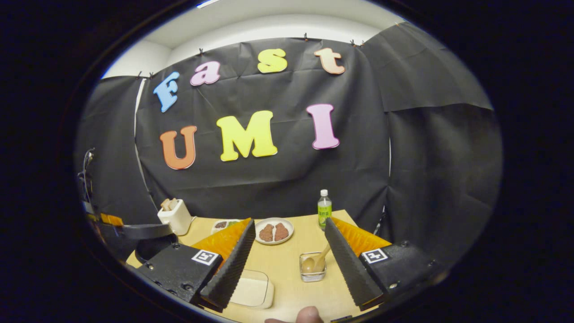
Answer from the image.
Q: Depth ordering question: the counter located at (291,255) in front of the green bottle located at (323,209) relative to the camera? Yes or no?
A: Yes.
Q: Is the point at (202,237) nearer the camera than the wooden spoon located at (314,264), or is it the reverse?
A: The wooden spoon located at (314,264).
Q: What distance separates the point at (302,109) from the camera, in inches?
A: Approx. 31.8 in.
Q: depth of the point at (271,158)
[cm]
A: Approx. 83.8 cm.
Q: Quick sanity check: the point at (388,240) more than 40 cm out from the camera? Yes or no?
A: Yes.
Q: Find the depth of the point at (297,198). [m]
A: Approx. 0.871 m.
